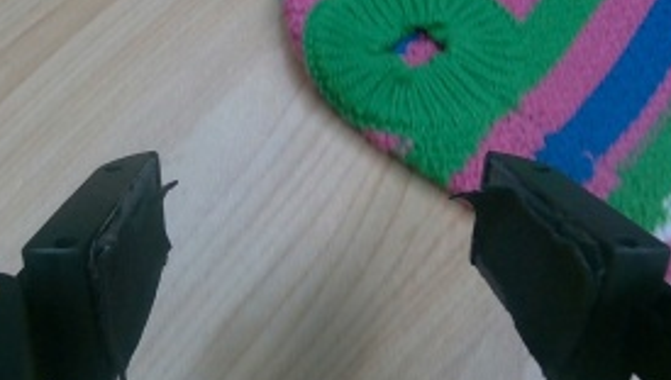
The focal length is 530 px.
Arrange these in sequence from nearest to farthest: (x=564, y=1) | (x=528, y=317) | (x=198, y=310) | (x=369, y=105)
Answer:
(x=528, y=317) < (x=198, y=310) < (x=369, y=105) < (x=564, y=1)

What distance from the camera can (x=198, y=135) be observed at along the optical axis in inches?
6.06

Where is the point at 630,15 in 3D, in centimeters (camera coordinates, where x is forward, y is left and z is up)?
(18.1, -9.4, 5.6)

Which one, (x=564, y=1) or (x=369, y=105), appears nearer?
(x=369, y=105)

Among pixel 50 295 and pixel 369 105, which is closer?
pixel 50 295

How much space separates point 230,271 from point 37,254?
0.241 ft

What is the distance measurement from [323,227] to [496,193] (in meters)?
0.057

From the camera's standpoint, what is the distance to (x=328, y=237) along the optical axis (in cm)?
14.4

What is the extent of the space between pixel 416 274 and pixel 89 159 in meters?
0.098

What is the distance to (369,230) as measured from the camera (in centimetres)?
14.6

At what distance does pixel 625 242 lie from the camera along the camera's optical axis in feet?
0.244

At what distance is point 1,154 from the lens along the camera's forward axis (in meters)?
0.145

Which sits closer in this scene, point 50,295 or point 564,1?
point 50,295

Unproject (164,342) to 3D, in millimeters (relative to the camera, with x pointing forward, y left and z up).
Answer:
(128, 43, -38)

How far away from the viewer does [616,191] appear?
151 mm

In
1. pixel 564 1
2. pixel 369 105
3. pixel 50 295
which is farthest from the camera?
pixel 564 1

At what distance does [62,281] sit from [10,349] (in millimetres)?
12

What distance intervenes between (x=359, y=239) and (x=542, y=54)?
82 millimetres

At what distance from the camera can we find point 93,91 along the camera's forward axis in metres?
0.157

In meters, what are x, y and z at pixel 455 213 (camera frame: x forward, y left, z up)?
(0.151, -0.033, -0.006)

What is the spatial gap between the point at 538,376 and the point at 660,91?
3.74 inches

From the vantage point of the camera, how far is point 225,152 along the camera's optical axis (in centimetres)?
15.2

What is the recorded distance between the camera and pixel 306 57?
0.162 meters
